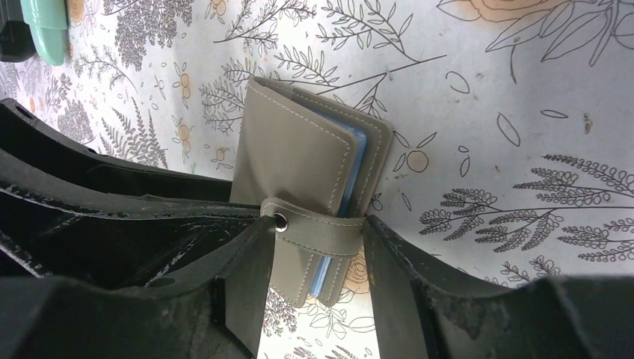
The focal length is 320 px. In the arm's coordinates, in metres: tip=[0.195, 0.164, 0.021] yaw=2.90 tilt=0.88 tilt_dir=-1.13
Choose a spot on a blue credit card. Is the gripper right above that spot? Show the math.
Blue credit card: pixel (362, 140)
Spot straight below the gripper: (318, 222)
Gap right in the picture ≈ 0.016 m
Gap up in the picture ≈ 0.038 m
Picture right, in the arm's axes = (cos(yaw), sin(yaw)) = (cos(2.90), sin(2.90)) = (-0.971, 0.239)
Picture up, in the arm's axes = (-sin(yaw), cos(yaw)) = (-0.239, -0.971)
Move = gap right × picture right + gap up × picture up = 0.016 × (-0.971, 0.239) + 0.038 × (-0.239, -0.971) = (-0.025, -0.033) m
Goal = tip + move = (0.195, 0.164) + (-0.025, -0.033) = (0.170, 0.131) m
Distance to move = √((-0.025)² + (-0.033)²) = 0.041 m
Lined up (within 0.02 m)? 0.041 ≥ 0.02, so no
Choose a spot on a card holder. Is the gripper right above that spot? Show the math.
Card holder: pixel (297, 149)
Spot straight below the gripper: (318, 222)
Gap right in the picture ≈ -0.010 m
Gap up in the picture ≈ 0.033 m
Picture right, in the arm's axes = (cos(yaw), sin(yaw)) = (cos(2.90), sin(2.90)) = (-0.971, 0.239)
Picture up, in the arm's axes = (-sin(yaw), cos(yaw)) = (-0.239, -0.971)
Move = gap right × picture right + gap up × picture up = -0.010 × (-0.971, 0.239) + 0.033 × (-0.239, -0.971) = (0.002, -0.034) m
Goal = tip + move = (0.195, 0.164) + (0.002, -0.034) = (0.197, 0.130) m
Distance to move = √(0.002² + (-0.034)²) = 0.034 m
Lined up (within 0.02 m)? 0.034 ≥ 0.02, so no
